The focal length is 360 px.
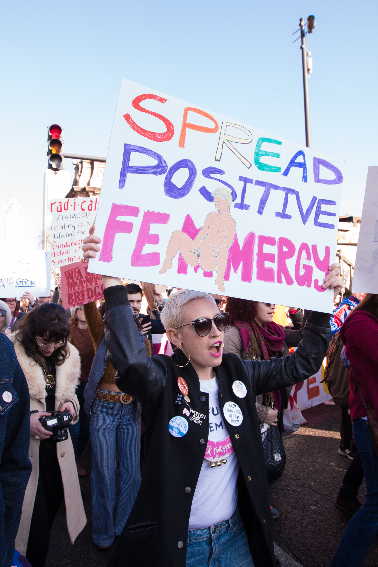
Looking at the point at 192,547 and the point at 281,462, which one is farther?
the point at 281,462

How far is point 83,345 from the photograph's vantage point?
444 centimetres

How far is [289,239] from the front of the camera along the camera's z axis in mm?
1915

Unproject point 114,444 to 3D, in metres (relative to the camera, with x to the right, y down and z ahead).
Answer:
(-0.63, 1.37, 3.07)

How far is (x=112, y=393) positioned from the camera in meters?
3.07

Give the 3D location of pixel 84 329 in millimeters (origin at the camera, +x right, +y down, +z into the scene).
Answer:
(-1330, 590, 4602)

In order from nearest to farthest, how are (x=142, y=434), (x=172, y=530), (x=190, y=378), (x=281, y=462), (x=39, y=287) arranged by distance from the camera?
(x=172, y=530) < (x=190, y=378) < (x=281, y=462) < (x=142, y=434) < (x=39, y=287)

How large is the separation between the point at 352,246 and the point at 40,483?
46.2ft

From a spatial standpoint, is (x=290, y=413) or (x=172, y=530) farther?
(x=290, y=413)

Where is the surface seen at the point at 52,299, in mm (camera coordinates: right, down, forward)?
(-2534, 299, 6719)

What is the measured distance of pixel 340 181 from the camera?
2.05 m

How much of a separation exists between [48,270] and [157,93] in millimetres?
4815

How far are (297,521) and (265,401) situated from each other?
1.23 meters

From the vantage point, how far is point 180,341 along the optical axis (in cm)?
180

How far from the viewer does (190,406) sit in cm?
159

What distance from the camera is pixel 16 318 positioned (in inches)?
255

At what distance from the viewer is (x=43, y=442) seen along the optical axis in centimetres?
243

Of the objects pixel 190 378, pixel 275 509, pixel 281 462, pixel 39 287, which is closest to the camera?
pixel 190 378

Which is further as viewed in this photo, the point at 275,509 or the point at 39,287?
the point at 39,287

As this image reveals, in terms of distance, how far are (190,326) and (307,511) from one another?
2.57 metres

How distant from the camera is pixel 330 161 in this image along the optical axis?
80.9 inches

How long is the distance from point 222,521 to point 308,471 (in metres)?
2.86

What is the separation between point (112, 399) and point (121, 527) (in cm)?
105
